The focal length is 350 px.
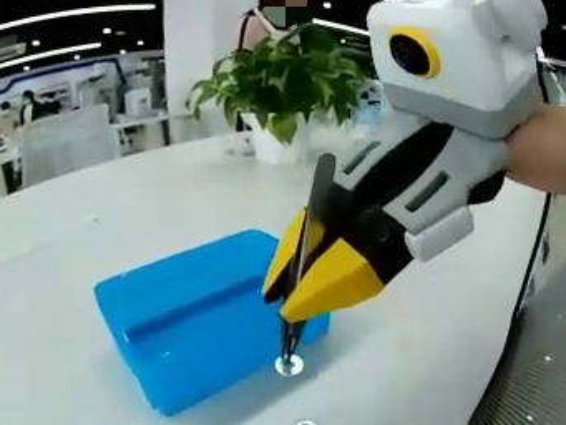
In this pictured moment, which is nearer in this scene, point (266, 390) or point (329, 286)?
point (329, 286)

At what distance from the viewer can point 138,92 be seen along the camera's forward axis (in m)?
3.125

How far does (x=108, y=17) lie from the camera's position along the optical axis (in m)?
4.092

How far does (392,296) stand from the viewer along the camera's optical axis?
32.8 cm

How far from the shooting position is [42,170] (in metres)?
1.410

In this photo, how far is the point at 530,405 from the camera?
18.0cm

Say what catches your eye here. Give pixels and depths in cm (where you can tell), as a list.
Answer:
- washer (289,366)
- container (200,316): 29.9 cm
- plant (289,83): 71.1 cm

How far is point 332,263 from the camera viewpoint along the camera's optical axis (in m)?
0.153

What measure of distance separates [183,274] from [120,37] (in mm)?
5369

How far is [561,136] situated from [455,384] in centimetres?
18.7

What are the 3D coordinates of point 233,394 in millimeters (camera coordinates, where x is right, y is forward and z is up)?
(-35, 219, -126)

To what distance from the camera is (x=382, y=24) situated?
5.43 inches

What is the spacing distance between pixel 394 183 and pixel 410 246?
4.6 cm

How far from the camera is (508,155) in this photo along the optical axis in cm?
14.1

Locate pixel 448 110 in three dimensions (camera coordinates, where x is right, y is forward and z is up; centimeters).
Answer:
(7.7, 14.8, 5.1)

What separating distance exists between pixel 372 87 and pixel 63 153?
1463mm

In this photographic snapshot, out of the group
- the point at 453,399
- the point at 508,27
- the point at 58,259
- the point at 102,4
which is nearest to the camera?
the point at 508,27

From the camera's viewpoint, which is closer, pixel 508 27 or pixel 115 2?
pixel 508 27
